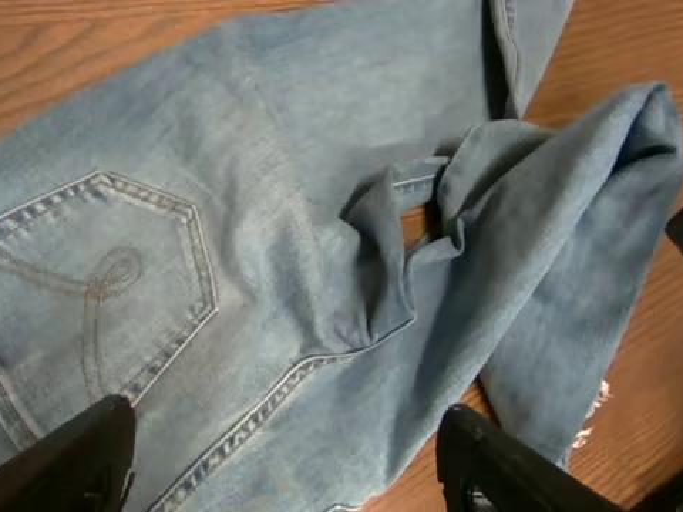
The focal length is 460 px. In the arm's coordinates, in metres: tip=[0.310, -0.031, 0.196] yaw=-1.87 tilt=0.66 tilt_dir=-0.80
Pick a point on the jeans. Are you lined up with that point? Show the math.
Jeans: pixel (151, 255)
Where the gripper would land if lowered straight down: (173, 346)
Error right in the image ≈ -0.016 m
Error up in the image ≈ 0.056 m
Image right, in the arm's axes = (cos(yaw), sin(yaw)) = (cos(-1.87), sin(-1.87)) = (-0.295, -0.956)
Image up, in the arm's axes = (-sin(yaw), cos(yaw)) = (0.956, -0.295)
Move = error right × image right + error up × image up = -0.016 × (-0.295, -0.956) + 0.056 × (0.956, -0.295) = (0.058, -0.001) m
New position = tip + move = (0.310, -0.031) + (0.058, -0.001) = (0.368, -0.032) m
Distance to move = √(0.058² + (-0.001)²) = 0.058 m
Lined up (within 0.02 m)? 0.058 ≥ 0.02, so no
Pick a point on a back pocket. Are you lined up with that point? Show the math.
Back pocket: pixel (66, 293)
Where the gripper would land if lowered straight down: (173, 346)
Error right in the image ≈ -0.063 m
Error up in the image ≈ 0.031 m
Image right, in the arm's axes = (cos(yaw), sin(yaw)) = (cos(-1.87), sin(-1.87)) = (-0.295, -0.956)
Image up, in the arm's axes = (-sin(yaw), cos(yaw)) = (0.956, -0.295)
Move = error right × image right + error up × image up = -0.063 × (-0.295, -0.956) + 0.031 × (0.956, -0.295) = (0.048, 0.051) m
New position = tip + move = (0.310, -0.031) + (0.048, 0.051) = (0.358, 0.020) m
Distance to move = √(0.048² + 0.051²) = 0.070 m
Lined up (within 0.02 m)? 0.070 ≥ 0.02, so no
